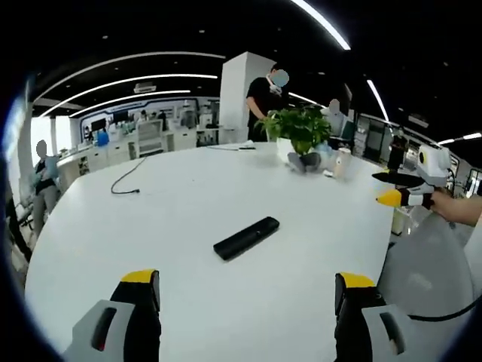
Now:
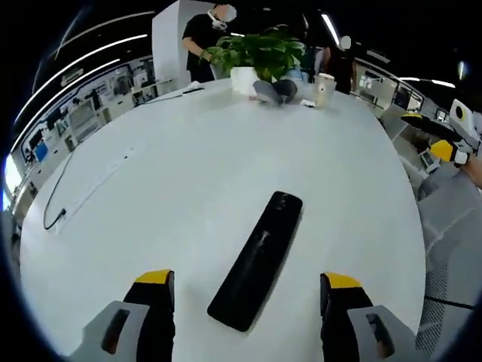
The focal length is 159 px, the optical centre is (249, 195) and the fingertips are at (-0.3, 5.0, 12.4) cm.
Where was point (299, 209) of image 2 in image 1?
[276, 227]
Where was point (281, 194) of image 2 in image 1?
[269, 218]
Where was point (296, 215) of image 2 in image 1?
[272, 228]
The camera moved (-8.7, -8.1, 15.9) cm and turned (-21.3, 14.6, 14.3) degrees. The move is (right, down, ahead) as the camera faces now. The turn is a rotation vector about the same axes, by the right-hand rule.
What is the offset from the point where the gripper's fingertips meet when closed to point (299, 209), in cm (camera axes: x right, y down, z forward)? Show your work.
In image 1: (276, 227)
Lens distortion: small
Without the rotation = (276, 227) rotated by (21.3, -14.6, -14.3) degrees = (235, 165)
Parallax in x = 235 − 299 = -64 px
Pixels from centre = 235 − 249 = -14 px
Depth = (focal length × move right − pixels from centre × move ahead) / parallax = (159 × (-8.7) − (-14) × 15.9) / (-64) = (-1383.3 − (-222.6)) / (-64) = -1160.7 / (-64) = 18.1 cm
Right of the camera ≈ 5.9 cm
Down from the camera ≈ 1.6 cm
Offset = (right, down, depth) − fingertips = (5.9, 1.6, 18.1) − (-0.3, 5.0, 12.4) = (6.2, -3.4, 5.7) cm
Between the fingers? no
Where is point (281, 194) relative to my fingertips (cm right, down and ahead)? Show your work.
In image 1: (269, 218)
Lens distortion: small
Without the rotation = (269, 218) rotated by (21.3, -14.6, -14.3) degrees = (226, 158)
Parallax in x = 226 − 281 = -55 px
Pixels from centre = 226 − 249 = -23 px
Depth = (focal length × move right − pixels from centre × move ahead) / parallax = (159 × (-8.7) − (-23) × 15.9) / (-55) = (-1383.3 − (-365.7)) / (-55) = -1017.6 / (-55) = 18.5 cm
Right of the camera = (x − centre x) × depth / focal length = (281 − 249) × 18.5 / 159 = 3.7 cm
Down from the camera = (y − centre y) × depth / focal length = (194 − 195) × 18.5 / 159 = -0.1 cm
Offset = (right, down, depth) − fingertips = (3.7, -0.1, 18.5) − (-0.3, 5.0, 12.4) = (4.0, -5.1, 6.1) cm
Between the fingers? no
